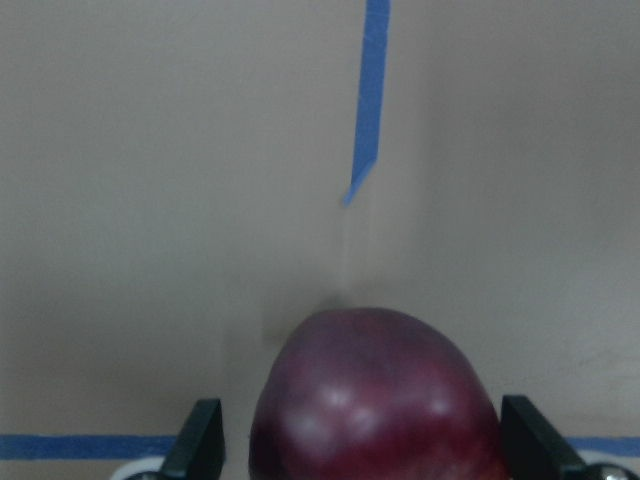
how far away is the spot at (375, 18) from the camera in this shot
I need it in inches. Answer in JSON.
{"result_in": 7.1}

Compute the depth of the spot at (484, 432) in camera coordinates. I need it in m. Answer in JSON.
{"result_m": 0.137}

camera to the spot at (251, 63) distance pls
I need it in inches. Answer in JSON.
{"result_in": 7.0}

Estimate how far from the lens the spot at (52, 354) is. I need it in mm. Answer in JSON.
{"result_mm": 175}

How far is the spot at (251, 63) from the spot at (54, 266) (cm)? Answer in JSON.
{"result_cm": 10.6}

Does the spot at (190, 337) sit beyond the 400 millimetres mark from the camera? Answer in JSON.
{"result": false}

